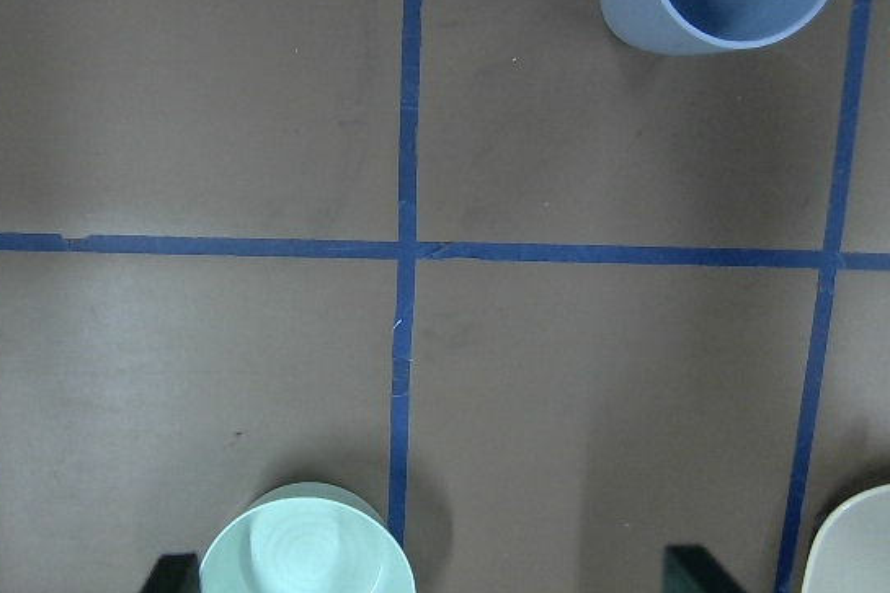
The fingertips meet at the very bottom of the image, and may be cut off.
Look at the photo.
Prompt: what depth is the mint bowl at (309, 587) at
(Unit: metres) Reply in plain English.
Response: The camera is separated from the mint bowl at (309, 587) by 0.459 m.

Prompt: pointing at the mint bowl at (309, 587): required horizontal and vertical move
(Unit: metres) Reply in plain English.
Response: The alignment correction needed for the mint bowl at (309, 587) in the end effector's frame is 0.050 m to the left and 0.153 m down.

